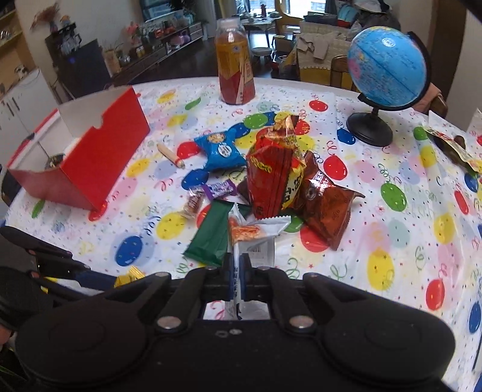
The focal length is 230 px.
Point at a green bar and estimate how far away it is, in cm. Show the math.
Position in the image: (211, 235)
Opposite edges: (200, 263), (226, 201)
Apparent size = √((226 − 200)² + (263 − 201)²) = 67 px
True size ≈ 8.1 cm
Distance from the camera = focal length × true size ÷ apparent size = 230 × 8.1 ÷ 67 = 27.8 cm
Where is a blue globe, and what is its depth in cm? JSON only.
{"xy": [386, 66], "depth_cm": 20.7}
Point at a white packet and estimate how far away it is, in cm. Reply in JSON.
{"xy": [265, 229], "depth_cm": 15.5}
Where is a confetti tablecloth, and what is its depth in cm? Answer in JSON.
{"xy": [377, 226], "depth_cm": 24.2}
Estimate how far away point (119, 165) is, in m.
0.343
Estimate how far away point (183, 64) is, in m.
2.650
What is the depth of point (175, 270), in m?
0.242
